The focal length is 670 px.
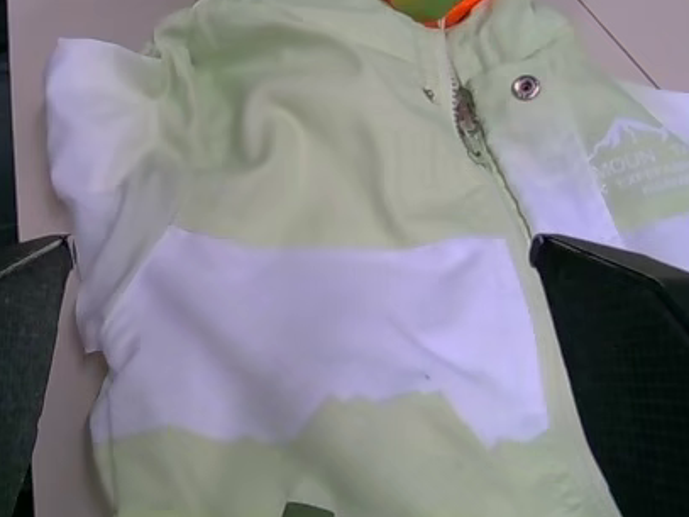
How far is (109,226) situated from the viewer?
0.276 metres

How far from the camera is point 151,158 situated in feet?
0.965

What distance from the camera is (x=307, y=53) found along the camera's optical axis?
0.323 meters

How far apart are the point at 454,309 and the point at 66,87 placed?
0.194m

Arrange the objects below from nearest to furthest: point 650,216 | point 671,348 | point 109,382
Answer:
point 671,348 < point 109,382 < point 650,216

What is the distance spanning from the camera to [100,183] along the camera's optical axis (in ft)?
0.924

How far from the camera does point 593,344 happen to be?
9.2 centimetres

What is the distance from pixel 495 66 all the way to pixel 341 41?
91mm

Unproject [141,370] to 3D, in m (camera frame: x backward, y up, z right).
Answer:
(-0.241, -0.041, -0.074)

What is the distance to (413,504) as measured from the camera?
0.226m

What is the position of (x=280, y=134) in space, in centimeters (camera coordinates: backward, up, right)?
(-30.5, 5.7, -3.0)

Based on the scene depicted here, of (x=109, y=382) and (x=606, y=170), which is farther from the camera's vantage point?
(x=606, y=170)

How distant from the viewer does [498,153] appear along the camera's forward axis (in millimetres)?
332

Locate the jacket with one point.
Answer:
(308, 314)

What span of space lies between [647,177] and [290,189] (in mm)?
166

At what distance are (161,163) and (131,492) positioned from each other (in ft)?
0.464

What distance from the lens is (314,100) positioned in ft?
1.020

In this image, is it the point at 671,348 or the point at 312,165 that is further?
the point at 312,165
